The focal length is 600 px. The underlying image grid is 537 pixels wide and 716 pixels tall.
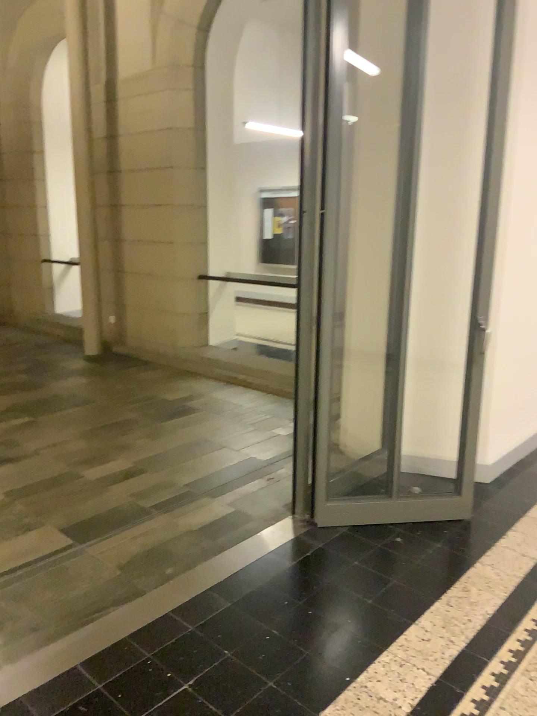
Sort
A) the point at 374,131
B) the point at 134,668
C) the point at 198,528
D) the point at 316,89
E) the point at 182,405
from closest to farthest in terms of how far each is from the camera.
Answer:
the point at 134,668, the point at 316,89, the point at 198,528, the point at 374,131, the point at 182,405

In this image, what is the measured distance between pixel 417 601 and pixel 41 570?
62.9 inches

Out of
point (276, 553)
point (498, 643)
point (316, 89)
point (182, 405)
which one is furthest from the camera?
point (182, 405)

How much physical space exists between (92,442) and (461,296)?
259cm

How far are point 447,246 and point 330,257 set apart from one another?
1.01 m

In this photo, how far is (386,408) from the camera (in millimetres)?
3658

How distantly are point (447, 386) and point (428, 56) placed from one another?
6.09 feet

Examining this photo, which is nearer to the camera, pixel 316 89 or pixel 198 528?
pixel 316 89

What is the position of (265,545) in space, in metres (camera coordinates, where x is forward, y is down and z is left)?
(2.82, 0.93, 0.01)

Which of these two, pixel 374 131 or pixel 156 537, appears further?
pixel 374 131

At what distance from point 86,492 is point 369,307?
1.99 m

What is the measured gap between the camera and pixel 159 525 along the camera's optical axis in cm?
299

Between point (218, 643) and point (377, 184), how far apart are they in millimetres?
2633

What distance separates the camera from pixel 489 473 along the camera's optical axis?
3.59 m

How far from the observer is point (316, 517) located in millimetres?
2959

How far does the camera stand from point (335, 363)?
9.33ft

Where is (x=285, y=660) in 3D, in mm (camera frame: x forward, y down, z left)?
(2102, 1095, -63)

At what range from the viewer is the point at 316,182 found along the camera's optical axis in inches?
104

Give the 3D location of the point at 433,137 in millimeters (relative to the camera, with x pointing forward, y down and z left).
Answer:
(3293, -1179, -919)

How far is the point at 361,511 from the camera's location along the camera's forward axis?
3.01 metres

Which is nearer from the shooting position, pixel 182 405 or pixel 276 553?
pixel 276 553

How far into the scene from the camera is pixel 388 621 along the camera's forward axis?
7.54 ft

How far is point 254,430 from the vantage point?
4.39 m
